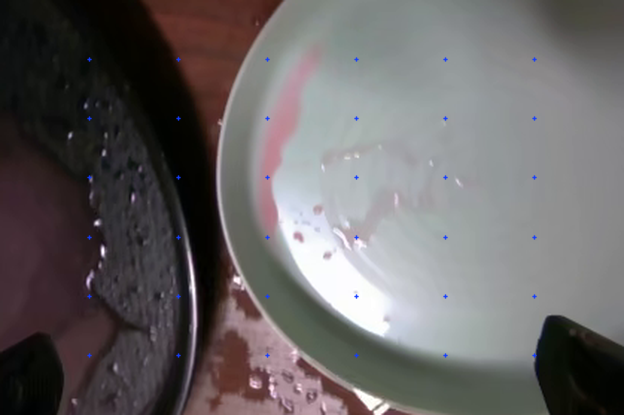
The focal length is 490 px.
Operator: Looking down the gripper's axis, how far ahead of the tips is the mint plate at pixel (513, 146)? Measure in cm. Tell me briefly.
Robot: About 10.0 cm.
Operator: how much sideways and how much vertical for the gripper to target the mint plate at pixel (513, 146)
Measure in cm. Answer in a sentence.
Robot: It needs 8.5 cm right and 1.0 cm up.
